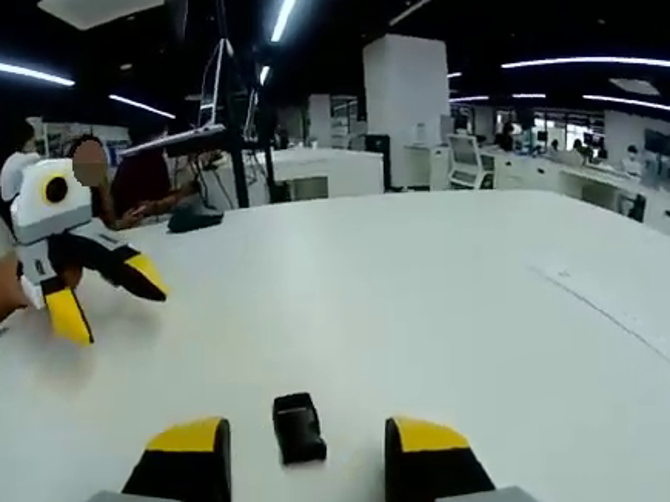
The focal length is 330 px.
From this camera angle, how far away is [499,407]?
0.457 ft

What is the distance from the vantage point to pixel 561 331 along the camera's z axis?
0.193 metres

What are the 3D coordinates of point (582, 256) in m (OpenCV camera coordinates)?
(0.315, -0.003, 0.325)

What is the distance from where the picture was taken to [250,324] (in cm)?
23.1

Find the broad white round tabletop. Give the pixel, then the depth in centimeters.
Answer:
[558, 378], 15.1 centimeters

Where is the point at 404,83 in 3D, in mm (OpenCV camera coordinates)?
(1072, -2546, 4401)

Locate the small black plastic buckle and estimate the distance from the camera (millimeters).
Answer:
(299, 427), 127 millimeters

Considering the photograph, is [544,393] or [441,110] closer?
[544,393]

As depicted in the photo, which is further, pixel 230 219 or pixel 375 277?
pixel 230 219

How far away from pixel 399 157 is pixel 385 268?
15.501ft

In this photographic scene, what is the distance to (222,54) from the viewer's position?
2.276 feet

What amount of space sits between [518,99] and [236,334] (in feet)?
19.711

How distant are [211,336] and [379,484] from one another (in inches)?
6.22

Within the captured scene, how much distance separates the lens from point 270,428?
138mm

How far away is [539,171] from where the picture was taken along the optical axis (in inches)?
88.51

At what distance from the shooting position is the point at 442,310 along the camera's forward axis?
235 millimetres

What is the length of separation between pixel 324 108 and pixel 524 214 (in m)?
5.782

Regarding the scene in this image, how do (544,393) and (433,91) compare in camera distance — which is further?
(433,91)

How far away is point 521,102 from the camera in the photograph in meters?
4.475
